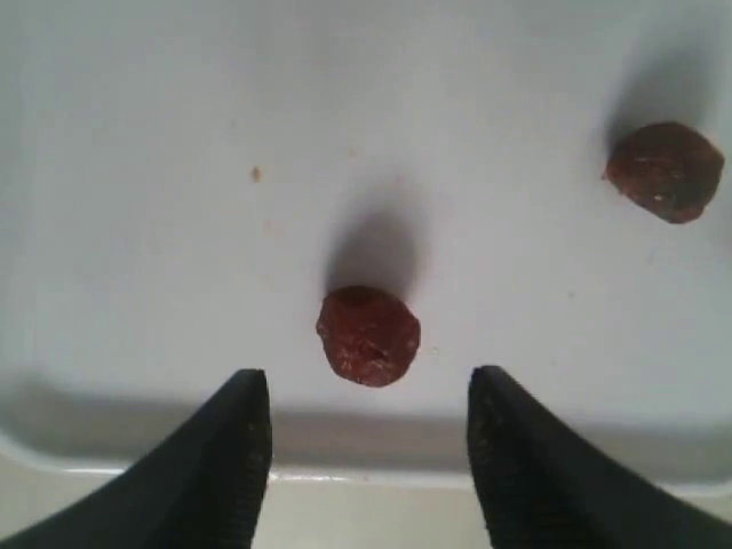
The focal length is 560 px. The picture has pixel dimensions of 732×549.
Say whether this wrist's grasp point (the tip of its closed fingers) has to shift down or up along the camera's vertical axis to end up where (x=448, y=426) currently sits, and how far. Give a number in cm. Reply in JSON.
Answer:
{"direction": "down", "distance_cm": 2.2}

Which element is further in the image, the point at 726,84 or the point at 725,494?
the point at 725,494

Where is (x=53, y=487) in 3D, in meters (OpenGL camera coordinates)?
(-0.095, -0.072, -0.173)

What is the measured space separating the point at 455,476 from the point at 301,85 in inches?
5.02

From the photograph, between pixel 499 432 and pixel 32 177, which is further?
pixel 32 177

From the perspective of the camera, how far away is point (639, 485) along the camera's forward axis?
0.243ft

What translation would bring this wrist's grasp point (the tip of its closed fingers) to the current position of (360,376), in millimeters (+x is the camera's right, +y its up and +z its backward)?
(-2, 1, -30)

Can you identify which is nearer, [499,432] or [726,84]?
[499,432]

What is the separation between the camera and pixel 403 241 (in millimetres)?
162

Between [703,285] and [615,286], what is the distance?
0.029 meters

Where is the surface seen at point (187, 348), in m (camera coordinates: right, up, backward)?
(-0.051, -0.028, -0.164)

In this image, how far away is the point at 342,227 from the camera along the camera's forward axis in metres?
0.159

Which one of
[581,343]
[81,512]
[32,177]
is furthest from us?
[581,343]

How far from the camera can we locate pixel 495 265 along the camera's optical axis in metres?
0.168

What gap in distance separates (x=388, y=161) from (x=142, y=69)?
6.7 cm

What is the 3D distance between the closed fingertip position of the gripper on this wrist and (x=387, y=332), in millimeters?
32

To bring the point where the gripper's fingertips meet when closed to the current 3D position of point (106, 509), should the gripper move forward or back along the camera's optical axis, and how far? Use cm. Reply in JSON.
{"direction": "back", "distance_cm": 5.1}

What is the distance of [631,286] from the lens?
6.88 inches

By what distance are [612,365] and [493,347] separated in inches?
1.60

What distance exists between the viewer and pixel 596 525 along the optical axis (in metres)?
0.064

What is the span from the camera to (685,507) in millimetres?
69

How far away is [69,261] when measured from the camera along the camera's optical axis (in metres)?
0.153

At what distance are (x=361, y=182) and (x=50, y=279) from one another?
0.088m

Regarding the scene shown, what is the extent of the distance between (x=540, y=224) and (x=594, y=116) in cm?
3.3

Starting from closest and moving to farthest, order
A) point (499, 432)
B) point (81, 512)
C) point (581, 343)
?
point (81, 512) → point (499, 432) → point (581, 343)

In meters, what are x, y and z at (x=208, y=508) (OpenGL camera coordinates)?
(-0.022, -0.036, -0.079)

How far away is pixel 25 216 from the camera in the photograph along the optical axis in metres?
0.148
